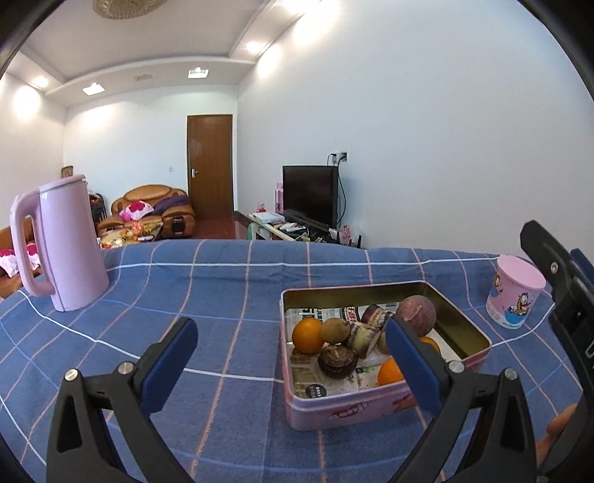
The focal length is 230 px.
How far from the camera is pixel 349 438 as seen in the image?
5.11 inches

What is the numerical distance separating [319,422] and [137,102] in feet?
16.09

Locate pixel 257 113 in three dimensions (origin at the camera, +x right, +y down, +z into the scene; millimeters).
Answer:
(-485, -2081, 2897)

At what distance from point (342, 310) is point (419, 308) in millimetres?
107

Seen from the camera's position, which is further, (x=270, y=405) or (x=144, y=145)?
(x=144, y=145)

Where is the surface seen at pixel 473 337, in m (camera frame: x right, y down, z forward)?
(0.196, 0.089, 0.171)

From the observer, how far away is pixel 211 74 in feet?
9.60

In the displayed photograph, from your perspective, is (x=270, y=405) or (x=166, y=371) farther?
(x=270, y=405)

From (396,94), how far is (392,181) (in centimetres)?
57.3

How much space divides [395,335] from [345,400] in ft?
0.24

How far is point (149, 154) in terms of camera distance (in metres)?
3.27

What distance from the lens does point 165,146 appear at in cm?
338.1

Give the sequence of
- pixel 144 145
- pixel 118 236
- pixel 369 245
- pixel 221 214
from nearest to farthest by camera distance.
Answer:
pixel 369 245, pixel 118 236, pixel 144 145, pixel 221 214

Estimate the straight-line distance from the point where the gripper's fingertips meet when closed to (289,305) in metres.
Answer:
0.14

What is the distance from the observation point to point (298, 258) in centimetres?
33.9

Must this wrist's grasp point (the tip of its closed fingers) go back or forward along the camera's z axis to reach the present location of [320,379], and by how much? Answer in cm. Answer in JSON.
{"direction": "forward", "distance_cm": 6.0}

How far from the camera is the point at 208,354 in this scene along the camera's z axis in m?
0.22

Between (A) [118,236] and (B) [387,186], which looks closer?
(B) [387,186]

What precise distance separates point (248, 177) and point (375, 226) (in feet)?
8.90

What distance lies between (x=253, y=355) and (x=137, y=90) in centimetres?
494.5

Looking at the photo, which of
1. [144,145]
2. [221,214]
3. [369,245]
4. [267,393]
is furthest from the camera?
[221,214]

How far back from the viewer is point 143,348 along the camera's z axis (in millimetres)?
209

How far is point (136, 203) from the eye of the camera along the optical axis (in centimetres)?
287.5

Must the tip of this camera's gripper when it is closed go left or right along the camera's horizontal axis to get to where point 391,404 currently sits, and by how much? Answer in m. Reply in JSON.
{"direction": "right", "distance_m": 0.079}

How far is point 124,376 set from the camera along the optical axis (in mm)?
53

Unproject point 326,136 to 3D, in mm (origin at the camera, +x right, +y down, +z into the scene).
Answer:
(295, -975, 1689)

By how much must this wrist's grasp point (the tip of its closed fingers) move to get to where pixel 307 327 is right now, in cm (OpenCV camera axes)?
(1.8, 4.0, 9.1)
